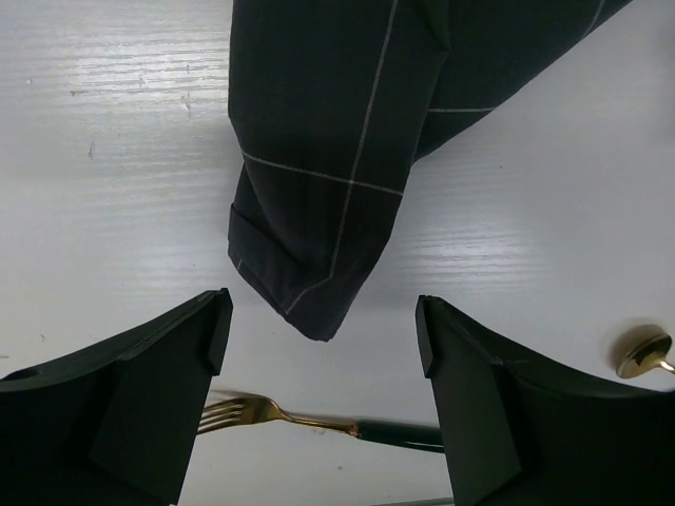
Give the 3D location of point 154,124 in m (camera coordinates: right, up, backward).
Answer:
(-0.082, 0.059, -0.184)

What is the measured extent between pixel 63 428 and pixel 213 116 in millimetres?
150

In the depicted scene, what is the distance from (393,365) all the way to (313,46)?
7.25 inches

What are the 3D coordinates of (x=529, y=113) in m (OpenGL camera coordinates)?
(0.091, 0.068, -0.193)

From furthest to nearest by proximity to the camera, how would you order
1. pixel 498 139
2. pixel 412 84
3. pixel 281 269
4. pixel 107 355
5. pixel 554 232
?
1. pixel 554 232
2. pixel 498 139
3. pixel 281 269
4. pixel 412 84
5. pixel 107 355

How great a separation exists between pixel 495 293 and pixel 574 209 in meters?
0.061

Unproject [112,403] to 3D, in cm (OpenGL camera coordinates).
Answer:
(-4.4, -2.8, -8.0)

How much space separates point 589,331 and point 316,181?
20.5 centimetres

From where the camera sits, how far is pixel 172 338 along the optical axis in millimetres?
107

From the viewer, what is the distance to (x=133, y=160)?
0.190 m

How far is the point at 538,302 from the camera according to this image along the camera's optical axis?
0.243m

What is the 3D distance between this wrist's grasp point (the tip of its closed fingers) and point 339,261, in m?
0.030

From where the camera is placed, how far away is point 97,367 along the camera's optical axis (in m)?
0.080

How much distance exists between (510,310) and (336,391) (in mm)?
117

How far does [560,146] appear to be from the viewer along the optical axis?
20.1cm

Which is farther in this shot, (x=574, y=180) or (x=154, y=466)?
(x=574, y=180)

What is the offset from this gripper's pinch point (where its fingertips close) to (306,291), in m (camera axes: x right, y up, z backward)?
(-0.007, 0.002, -0.025)

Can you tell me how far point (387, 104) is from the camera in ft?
0.519

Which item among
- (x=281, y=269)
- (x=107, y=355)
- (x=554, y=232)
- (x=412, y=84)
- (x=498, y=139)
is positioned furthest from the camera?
(x=554, y=232)

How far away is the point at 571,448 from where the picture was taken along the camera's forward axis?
0.057m

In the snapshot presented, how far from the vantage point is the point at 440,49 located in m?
0.156

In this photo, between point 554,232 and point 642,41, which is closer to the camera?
point 642,41

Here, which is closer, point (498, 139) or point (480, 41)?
point (480, 41)

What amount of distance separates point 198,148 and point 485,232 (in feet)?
0.493

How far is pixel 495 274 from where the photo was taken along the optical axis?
0.760 ft

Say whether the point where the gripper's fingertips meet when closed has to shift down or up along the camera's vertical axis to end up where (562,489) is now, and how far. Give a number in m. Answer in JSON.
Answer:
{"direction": "down", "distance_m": 0.019}

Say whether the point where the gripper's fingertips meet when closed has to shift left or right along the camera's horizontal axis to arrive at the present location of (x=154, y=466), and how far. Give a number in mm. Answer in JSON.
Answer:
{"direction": "left", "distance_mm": 38}
